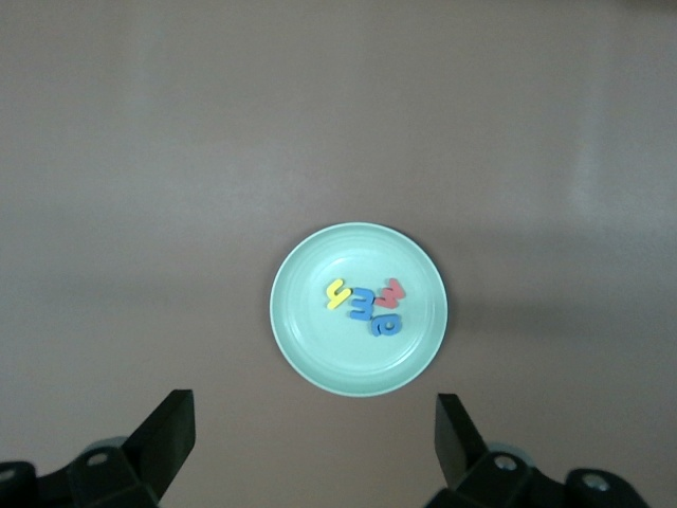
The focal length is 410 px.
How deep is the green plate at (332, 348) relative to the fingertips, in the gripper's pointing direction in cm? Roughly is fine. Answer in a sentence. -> Measured along the approach axis, the fingertips are short of the green plate by 32 cm.
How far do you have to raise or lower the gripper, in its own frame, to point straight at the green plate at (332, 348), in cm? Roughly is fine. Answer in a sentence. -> The up/down move of the end effector in its own frame that lines it up with the green plate at (332, 348) is 7 cm down.
